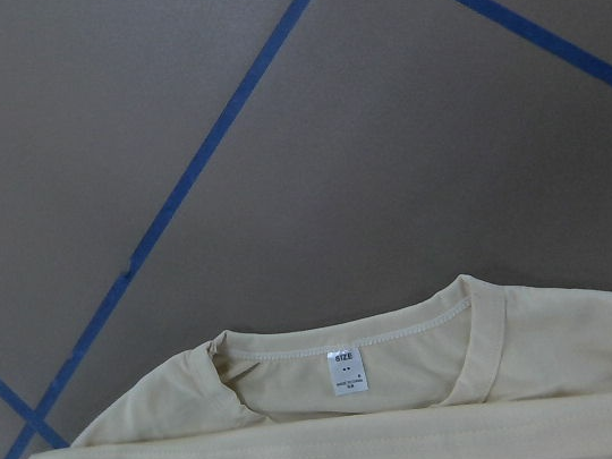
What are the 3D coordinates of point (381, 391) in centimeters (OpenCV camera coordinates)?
(4.5, 9.6, 31.0)

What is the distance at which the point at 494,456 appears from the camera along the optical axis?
0.29 meters

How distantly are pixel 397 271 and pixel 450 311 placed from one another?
0.125 feet

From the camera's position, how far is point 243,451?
0.33 meters

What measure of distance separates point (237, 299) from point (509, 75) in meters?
0.21

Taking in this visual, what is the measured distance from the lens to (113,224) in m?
0.36

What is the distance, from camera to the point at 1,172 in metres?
0.39

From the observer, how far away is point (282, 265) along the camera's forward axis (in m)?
0.33

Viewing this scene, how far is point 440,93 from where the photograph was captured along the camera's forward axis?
0.31 meters

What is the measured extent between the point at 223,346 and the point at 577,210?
225 mm

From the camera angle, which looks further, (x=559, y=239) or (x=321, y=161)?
(x=321, y=161)

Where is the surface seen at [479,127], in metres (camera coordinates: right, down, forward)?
(0.101, -0.059, 0.304)

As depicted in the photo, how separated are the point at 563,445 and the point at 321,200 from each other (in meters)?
0.19

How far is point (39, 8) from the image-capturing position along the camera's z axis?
1.269 feet

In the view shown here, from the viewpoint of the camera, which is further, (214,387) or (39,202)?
(39,202)

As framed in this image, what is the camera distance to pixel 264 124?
33.7cm

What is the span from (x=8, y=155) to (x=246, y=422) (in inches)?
10.11

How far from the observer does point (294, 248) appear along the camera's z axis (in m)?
0.33

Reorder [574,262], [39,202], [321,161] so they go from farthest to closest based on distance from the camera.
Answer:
[39,202] > [321,161] > [574,262]

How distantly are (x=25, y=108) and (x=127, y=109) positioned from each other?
8.5 centimetres

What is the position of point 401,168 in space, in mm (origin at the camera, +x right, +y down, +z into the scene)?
(58, -37, 314)

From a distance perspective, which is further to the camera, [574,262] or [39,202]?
[39,202]

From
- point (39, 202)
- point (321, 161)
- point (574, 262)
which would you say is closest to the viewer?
point (574, 262)
